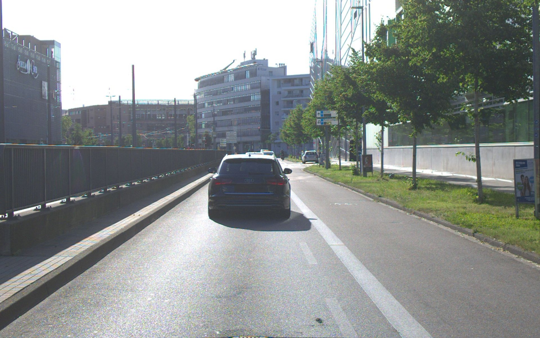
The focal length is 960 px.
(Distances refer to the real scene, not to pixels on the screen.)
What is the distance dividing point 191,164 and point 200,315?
35.5 m

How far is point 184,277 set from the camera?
11.5m

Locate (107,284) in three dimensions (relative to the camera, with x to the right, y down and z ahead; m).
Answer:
(-1.84, 1.35, 11.00)

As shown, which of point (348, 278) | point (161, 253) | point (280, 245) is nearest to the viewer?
point (348, 278)

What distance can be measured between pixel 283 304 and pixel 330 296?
0.83 m

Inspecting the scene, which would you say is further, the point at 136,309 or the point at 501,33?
the point at 501,33

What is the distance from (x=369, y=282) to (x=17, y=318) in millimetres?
4219

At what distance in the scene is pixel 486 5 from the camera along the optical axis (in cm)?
2371

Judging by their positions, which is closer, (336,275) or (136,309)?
(136,309)

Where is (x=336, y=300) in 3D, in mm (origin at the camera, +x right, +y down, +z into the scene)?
(702, 1367, 9868)

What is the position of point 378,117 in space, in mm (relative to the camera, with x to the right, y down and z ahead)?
(6021, -2619, 52805)

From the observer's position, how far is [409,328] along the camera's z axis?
27.5ft

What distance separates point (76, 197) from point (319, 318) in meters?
9.32

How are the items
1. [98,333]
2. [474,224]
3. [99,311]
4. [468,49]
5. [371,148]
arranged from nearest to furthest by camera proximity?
[98,333] → [99,311] → [474,224] → [468,49] → [371,148]

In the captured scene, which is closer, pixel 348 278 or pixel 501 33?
pixel 348 278

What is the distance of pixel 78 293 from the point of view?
1019 centimetres

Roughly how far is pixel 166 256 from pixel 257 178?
681 cm

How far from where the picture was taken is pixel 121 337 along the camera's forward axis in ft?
25.9

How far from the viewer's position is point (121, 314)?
9002 millimetres

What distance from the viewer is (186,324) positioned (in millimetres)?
8505

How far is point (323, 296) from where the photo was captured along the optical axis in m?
10.2

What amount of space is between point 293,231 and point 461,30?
25.8ft

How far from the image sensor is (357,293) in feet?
33.9
